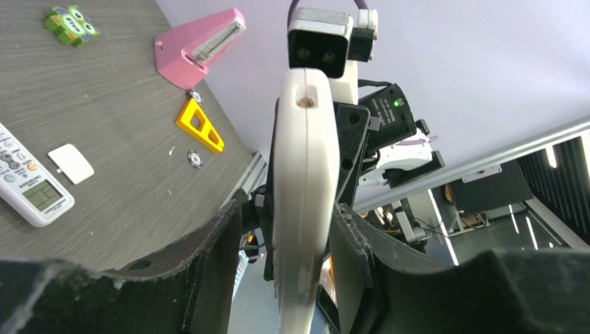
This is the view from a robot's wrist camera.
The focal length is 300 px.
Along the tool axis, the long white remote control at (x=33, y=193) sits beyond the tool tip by 0.104 m.
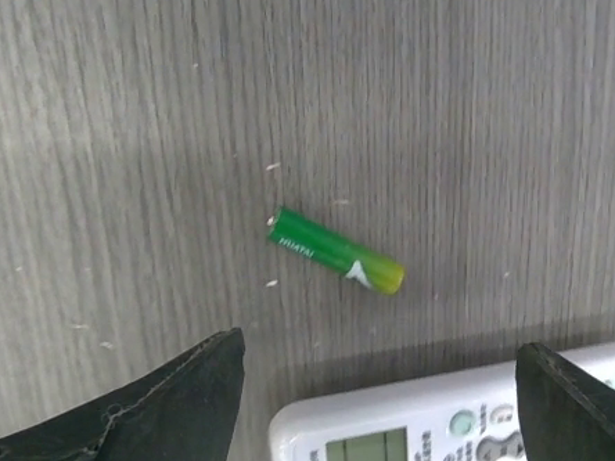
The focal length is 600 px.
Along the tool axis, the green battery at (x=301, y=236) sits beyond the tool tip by 0.039 m.
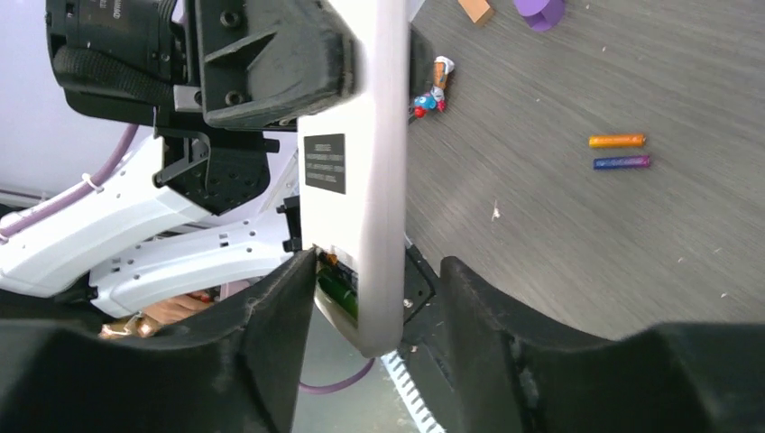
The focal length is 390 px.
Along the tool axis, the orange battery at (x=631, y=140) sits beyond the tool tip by 0.181 m.
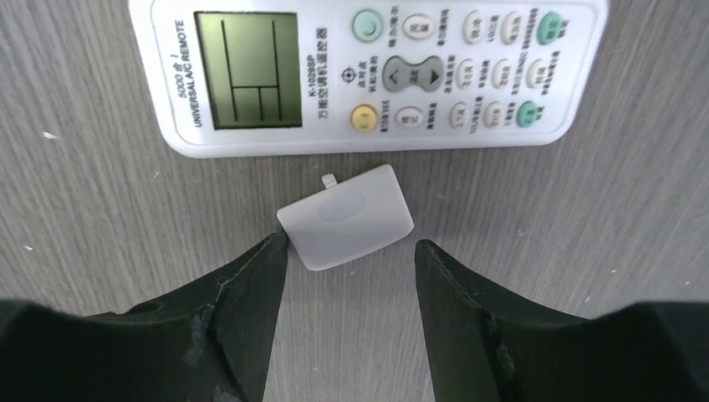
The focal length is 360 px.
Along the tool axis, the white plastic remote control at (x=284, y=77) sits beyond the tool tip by 0.008 m.
